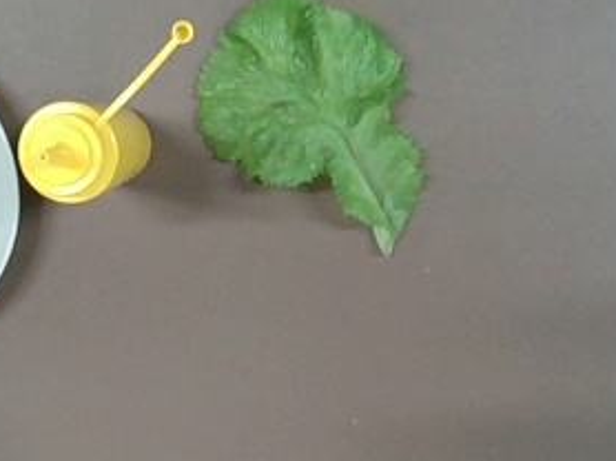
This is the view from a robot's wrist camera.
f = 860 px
Vertical direction only, in the image: which way is the lettuce leaf from the yellow squeeze bottle, up or down?
=> up
Can you confirm whether the lettuce leaf is wider than 80 mm? Yes or no?
=> yes
Which way, left or right, should the lettuce leaf be dragged across the image to reach the yellow squeeze bottle?
=> left
